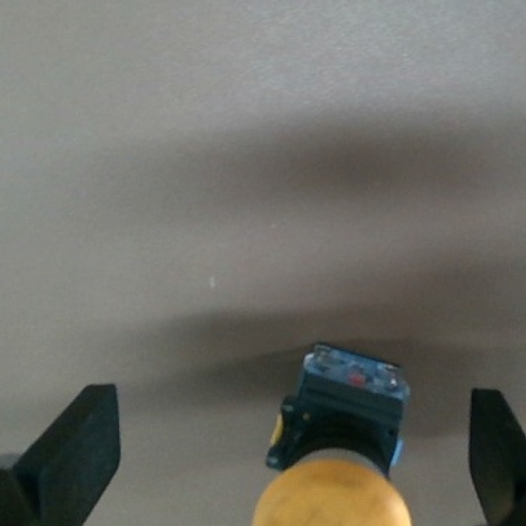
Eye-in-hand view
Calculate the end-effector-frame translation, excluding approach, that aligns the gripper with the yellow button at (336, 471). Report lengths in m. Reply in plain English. About 0.010 m right and 0.006 m down.
